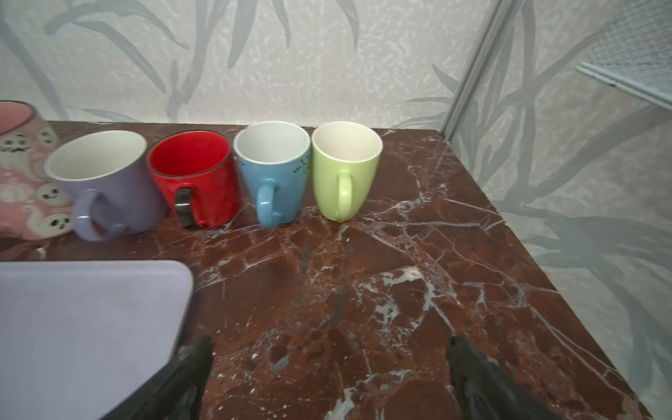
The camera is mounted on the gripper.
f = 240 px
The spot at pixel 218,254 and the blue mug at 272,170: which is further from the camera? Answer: The spot at pixel 218,254.
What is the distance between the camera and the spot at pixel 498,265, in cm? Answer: Roughly 30.2 centimetres.
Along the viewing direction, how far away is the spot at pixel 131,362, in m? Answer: Roughly 0.203 metres.
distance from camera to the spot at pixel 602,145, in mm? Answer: Roughly 289 millimetres.
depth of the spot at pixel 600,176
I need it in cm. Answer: Roughly 29.1 centimetres.
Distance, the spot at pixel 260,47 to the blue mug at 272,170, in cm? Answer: Roughly 31.1 centimetres.
